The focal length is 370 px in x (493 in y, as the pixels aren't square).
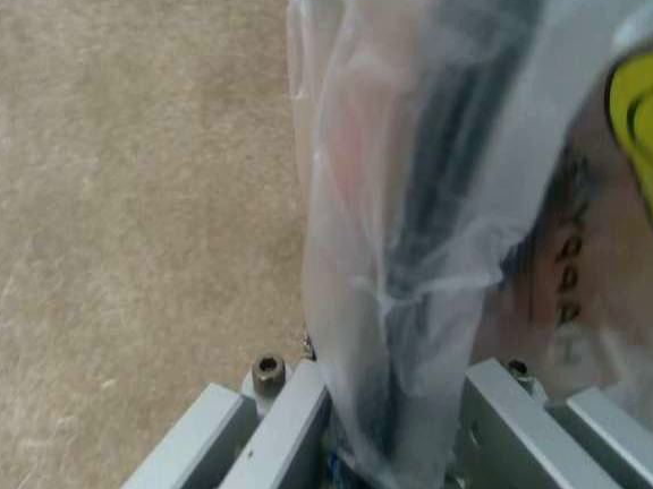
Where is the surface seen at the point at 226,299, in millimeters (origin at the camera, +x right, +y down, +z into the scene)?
(-102, 42, 378)

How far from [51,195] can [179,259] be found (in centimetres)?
13.9

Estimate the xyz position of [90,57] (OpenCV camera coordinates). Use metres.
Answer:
(-0.243, -0.144, 0.385)

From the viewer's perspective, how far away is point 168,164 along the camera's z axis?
0.382m

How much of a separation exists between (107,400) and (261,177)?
237 millimetres

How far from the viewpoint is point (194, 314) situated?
1.249ft

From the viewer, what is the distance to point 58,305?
38.0cm

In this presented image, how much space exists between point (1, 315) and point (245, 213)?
0.851 feet

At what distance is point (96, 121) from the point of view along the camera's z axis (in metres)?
0.383

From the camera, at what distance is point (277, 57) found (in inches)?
15.16

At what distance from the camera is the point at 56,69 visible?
0.385 meters

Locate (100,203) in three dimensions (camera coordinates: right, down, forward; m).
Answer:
(-0.231, -0.031, 0.380)

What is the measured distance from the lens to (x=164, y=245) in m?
0.380

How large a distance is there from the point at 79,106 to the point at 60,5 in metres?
0.082

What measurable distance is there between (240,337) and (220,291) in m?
0.041

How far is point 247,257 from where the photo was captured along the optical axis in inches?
14.95

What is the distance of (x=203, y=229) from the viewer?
15.00 inches

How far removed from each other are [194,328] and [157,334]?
0.131 ft
